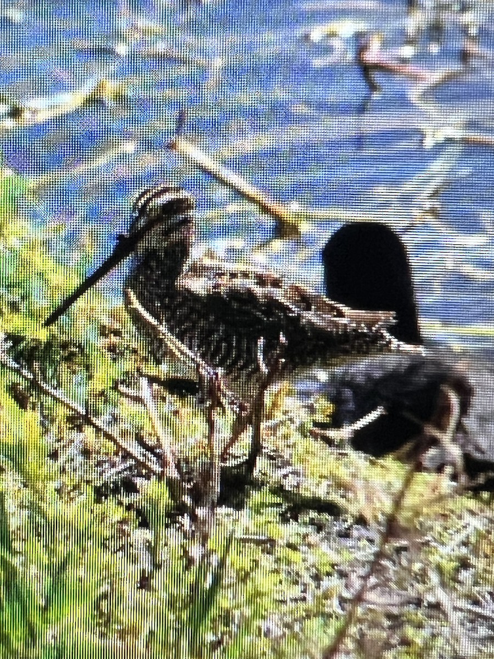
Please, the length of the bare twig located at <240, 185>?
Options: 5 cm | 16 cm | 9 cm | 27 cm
9 cm
